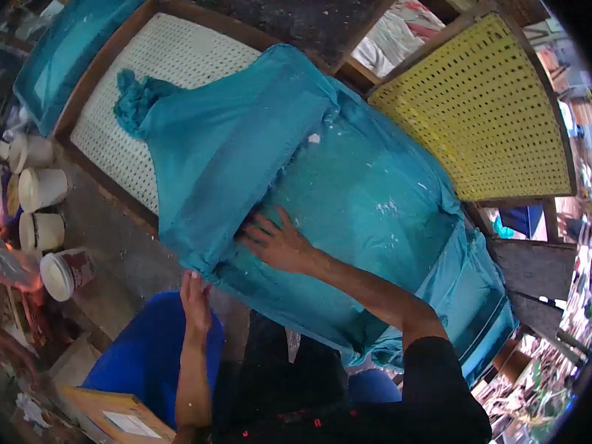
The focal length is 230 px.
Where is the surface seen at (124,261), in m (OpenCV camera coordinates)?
(-1.070, 0.254, 1.107)

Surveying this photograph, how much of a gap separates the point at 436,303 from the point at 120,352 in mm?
1149

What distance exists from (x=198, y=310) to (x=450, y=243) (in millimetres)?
672

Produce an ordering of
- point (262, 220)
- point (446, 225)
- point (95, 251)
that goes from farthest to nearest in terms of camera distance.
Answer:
1. point (95, 251)
2. point (446, 225)
3. point (262, 220)

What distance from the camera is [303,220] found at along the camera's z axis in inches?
21.00

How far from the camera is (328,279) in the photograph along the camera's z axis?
1.417 ft

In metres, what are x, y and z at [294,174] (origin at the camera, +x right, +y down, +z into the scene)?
(-0.003, -0.108, 0.508)

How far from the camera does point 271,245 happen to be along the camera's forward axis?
0.476 meters

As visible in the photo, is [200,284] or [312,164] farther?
[312,164]

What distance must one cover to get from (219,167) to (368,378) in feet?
5.902

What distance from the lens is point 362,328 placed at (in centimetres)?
60.7

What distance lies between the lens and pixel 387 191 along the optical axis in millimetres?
549

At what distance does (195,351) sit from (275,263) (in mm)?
260

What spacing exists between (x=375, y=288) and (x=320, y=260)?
126mm

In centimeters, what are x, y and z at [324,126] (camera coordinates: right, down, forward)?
(6.8, -21.7, 48.1)

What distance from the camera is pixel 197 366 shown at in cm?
36.4

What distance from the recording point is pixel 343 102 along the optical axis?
1.506ft

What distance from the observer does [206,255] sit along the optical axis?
435 millimetres

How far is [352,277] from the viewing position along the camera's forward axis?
42.6cm

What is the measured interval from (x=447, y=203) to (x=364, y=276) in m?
0.337

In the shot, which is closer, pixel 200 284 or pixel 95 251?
pixel 200 284

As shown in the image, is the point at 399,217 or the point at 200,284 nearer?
the point at 200,284

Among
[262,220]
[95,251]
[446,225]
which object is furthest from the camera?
[95,251]
